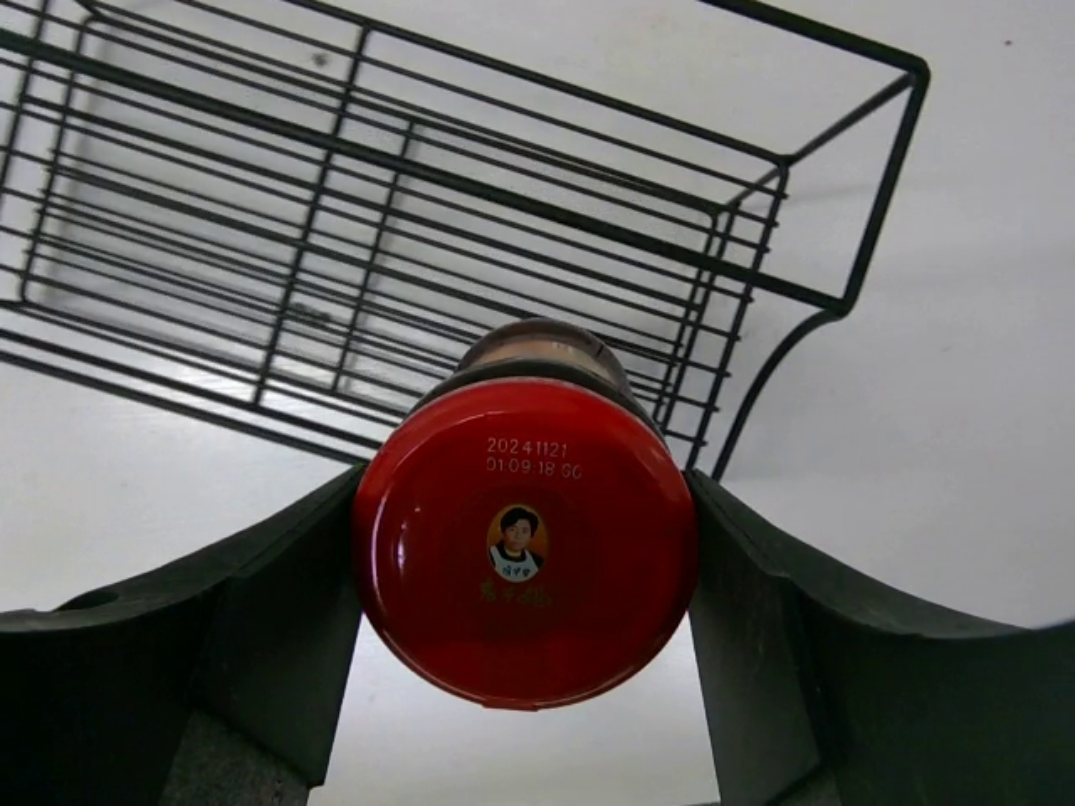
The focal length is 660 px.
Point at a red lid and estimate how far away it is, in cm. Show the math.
Pixel: (528, 533)
Edges: (355, 543), (696, 543)
Size in the image = 696 − 355 = 341 px
Physical size ≈ 6.2 cm
Depth = focal length × physical size / size in the image = 660 × 6.2 / 341 = 12.0 cm
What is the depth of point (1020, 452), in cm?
47.4
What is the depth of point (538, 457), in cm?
11.8
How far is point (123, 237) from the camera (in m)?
0.436
